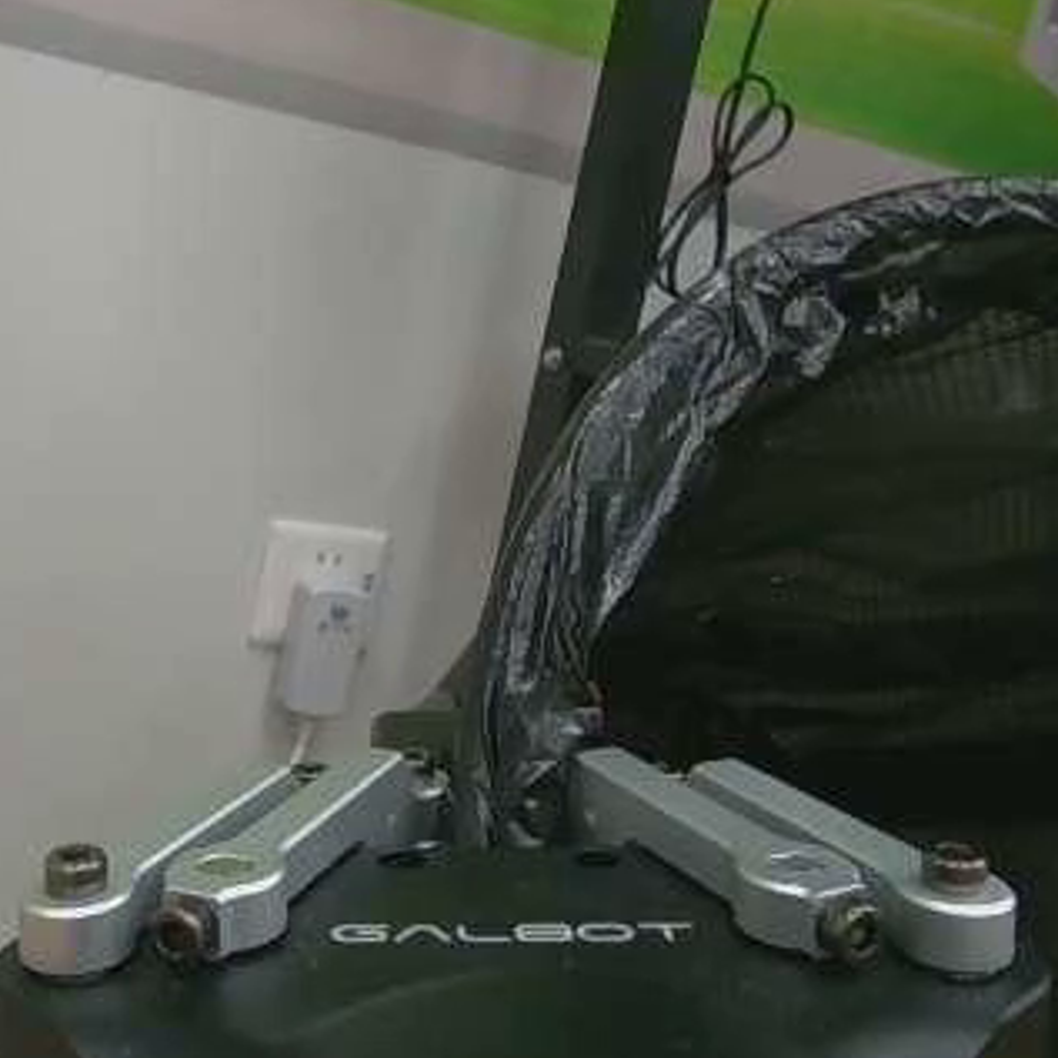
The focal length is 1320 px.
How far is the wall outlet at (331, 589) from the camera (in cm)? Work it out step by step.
Actual span: about 8.0 cm
Edges: (258, 581), (374, 594)
Apparent span = sqrt((374 - 258)^2 + (594 - 581)^2) = 117 px
Distance = focal length * actual span / apparent span = 1320 * 8.0 / 117 = 90.3 cm
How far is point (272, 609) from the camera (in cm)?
86.2
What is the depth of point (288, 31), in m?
0.80
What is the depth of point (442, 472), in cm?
90.5
